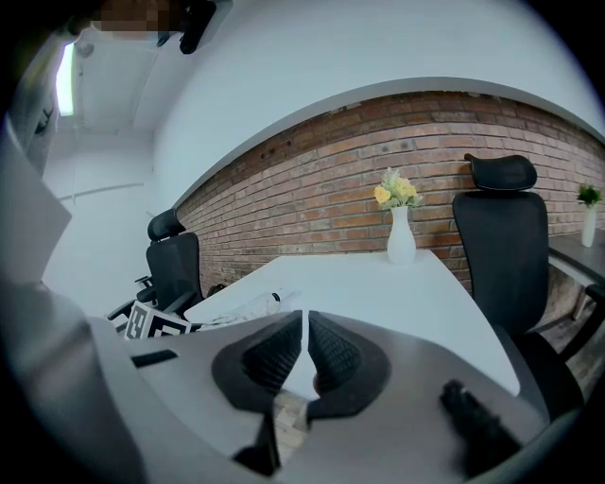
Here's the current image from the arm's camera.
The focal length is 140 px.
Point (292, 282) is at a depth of 20.6 inches.
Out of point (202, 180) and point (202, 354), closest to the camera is point (202, 354).
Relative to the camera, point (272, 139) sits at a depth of 28.4 inches.
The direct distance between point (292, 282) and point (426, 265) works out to 19.3 inches.
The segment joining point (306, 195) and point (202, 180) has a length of 36.7 inches.
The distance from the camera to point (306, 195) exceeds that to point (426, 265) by 12.5 inches.
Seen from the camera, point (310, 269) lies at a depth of 23.8 inches.
